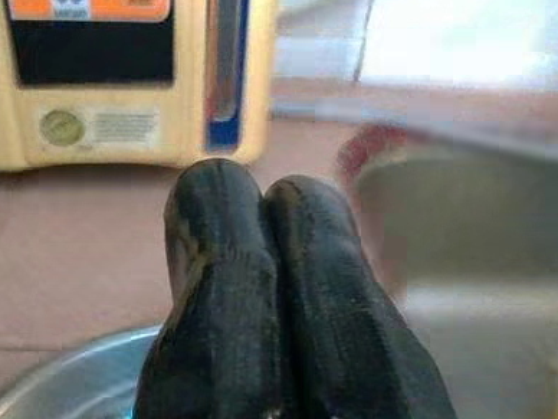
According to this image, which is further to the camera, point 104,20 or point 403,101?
point 403,101

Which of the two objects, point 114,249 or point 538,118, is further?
point 538,118

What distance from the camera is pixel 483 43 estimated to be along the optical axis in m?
0.455

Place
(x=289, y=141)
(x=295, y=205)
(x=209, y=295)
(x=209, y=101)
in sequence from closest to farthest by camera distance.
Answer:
1. (x=209, y=295)
2. (x=295, y=205)
3. (x=209, y=101)
4. (x=289, y=141)

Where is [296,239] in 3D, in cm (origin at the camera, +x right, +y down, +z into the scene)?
(0.2, 0.4, 7.9)

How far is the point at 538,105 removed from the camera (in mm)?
424

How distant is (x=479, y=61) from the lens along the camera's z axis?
46.0cm

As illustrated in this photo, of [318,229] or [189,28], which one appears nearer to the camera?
[318,229]

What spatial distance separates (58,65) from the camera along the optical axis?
0.814 ft

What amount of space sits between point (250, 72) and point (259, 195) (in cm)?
18.8

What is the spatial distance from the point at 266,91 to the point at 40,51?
107mm

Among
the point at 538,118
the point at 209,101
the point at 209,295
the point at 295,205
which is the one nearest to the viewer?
the point at 209,295

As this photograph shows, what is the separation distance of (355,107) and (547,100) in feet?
0.512

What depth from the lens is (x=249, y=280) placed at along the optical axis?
0.068 meters

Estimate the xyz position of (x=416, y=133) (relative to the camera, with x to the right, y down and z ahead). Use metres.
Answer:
(0.087, -0.049, 0.379)

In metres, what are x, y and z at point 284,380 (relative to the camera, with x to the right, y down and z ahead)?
(0.000, 0.018, 0.060)

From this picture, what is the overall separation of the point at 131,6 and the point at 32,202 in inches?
4.36

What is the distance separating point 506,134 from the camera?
397 millimetres

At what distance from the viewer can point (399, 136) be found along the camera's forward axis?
0.373m

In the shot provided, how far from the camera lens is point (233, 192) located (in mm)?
89

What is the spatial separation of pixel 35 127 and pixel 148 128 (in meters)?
0.053

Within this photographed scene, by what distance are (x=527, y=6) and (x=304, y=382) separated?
458 millimetres

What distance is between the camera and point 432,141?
38.2 centimetres
